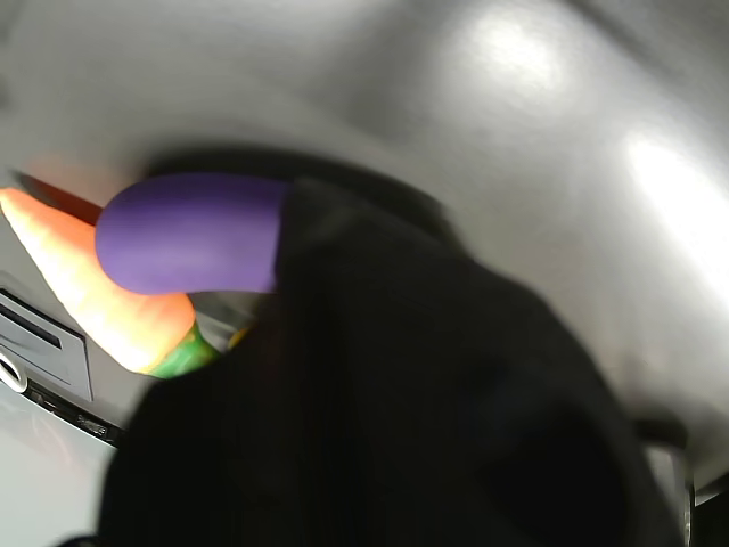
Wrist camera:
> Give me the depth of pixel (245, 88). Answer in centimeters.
About 13.7 centimeters from the camera.
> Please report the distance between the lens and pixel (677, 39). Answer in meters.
0.094 meters or so.
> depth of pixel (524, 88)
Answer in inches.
The camera is 4.7 inches from pixel (524, 88).
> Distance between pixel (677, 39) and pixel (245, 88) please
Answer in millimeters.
roughly 129 millimeters
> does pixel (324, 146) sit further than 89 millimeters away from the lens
Yes
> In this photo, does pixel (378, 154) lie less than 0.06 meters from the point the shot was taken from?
No
